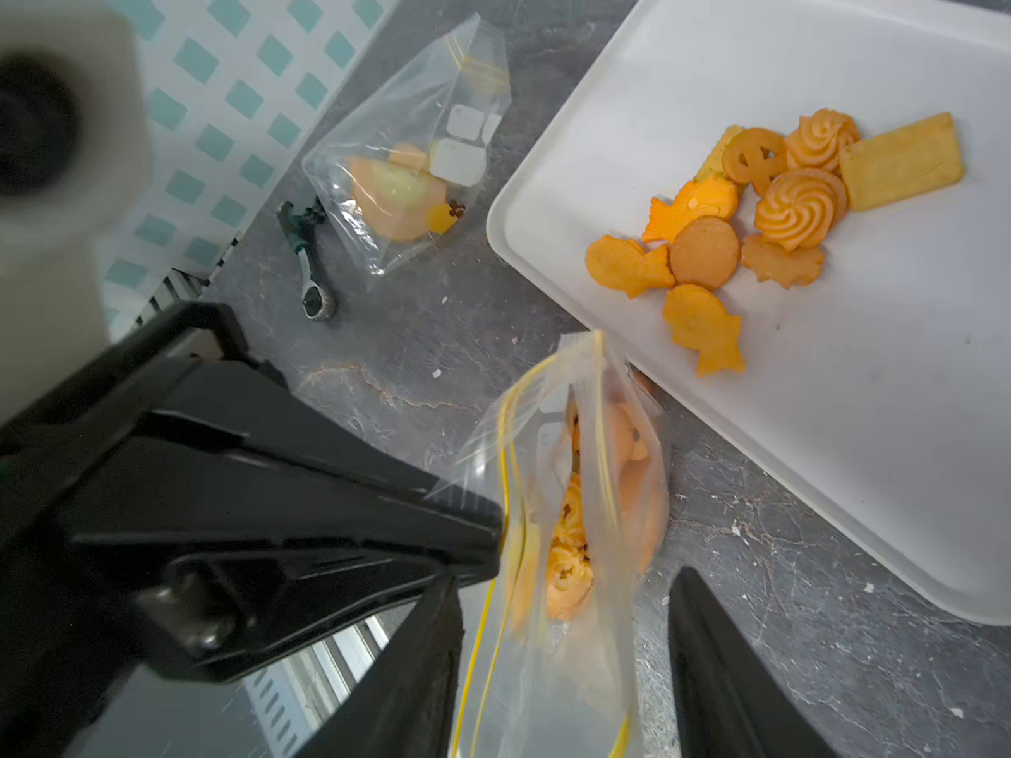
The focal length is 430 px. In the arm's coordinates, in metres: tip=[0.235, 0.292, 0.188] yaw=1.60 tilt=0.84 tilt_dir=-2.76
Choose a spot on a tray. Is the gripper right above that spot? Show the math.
Tray: pixel (948, 393)
Going straight down, the gripper lands at: (667, 552)
Offset right in the image ≈ 0.149 m
Offset up in the image ≈ 0.077 m
Image right, in the arm's axes = (cos(yaw), sin(yaw)) = (cos(1.60), sin(1.60)) = (-0.029, 1.000)
Image up, in the arm's axes = (-sin(yaw), cos(yaw)) = (-1.000, -0.029)
Move = offset right · image right + offset up · image up = 0.149 · (-0.029, 1.000) + 0.077 · (-1.000, -0.029) = (-0.081, 0.147) m
New position = tip + move = (0.235, 0.292) + (-0.081, 0.147) = (0.154, 0.439) m
Distance to move = √((-0.081)² + 0.147²) = 0.168 m
Lined up (within 0.02 m)? 0.168 ≥ 0.02, so no
